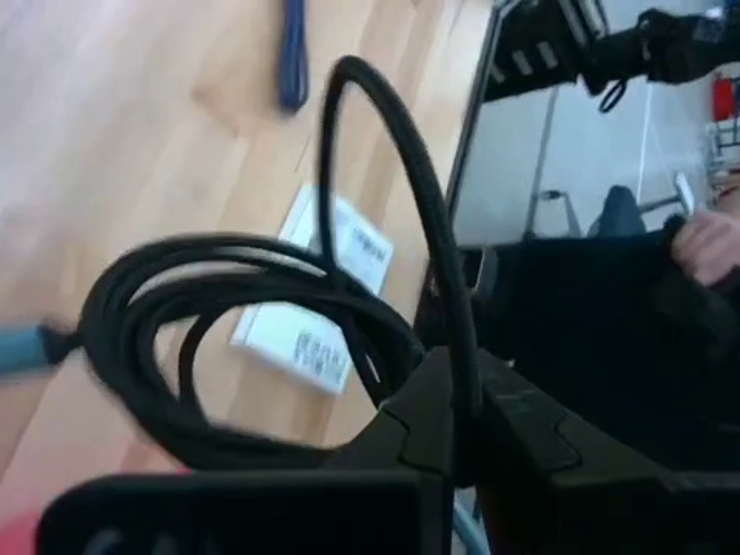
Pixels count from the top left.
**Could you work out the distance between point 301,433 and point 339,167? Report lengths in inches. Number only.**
7.1

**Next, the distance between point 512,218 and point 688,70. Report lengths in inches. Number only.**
65.8

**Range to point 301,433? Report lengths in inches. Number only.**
12.8

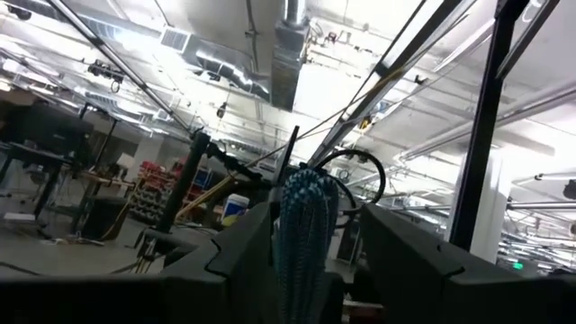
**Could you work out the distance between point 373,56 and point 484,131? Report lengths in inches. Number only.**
93.2

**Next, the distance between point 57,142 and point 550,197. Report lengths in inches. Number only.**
251.2

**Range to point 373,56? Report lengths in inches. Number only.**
107.9

